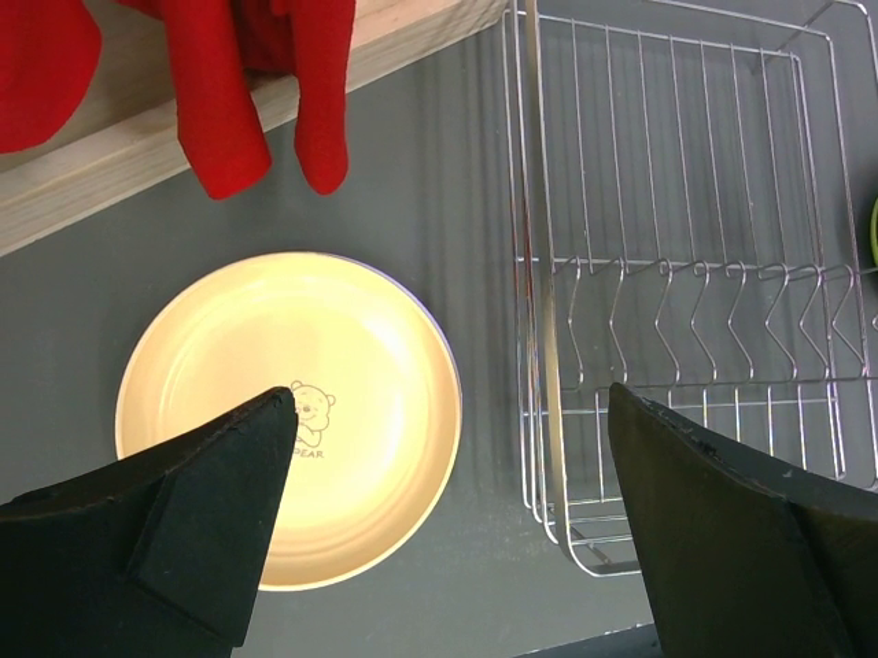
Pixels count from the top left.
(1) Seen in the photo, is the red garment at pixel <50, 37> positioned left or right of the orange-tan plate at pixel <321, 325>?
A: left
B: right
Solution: A: left
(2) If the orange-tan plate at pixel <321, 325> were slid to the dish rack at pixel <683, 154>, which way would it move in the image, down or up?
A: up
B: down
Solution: A: up
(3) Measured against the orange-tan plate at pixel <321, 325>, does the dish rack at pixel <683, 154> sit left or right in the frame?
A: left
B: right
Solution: B: right
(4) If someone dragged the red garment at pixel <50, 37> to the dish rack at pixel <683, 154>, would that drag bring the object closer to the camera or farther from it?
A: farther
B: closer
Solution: A: farther
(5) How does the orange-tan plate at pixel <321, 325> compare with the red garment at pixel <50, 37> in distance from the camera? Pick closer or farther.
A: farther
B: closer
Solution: A: farther
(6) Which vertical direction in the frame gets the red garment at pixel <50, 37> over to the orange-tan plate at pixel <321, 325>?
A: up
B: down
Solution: B: down
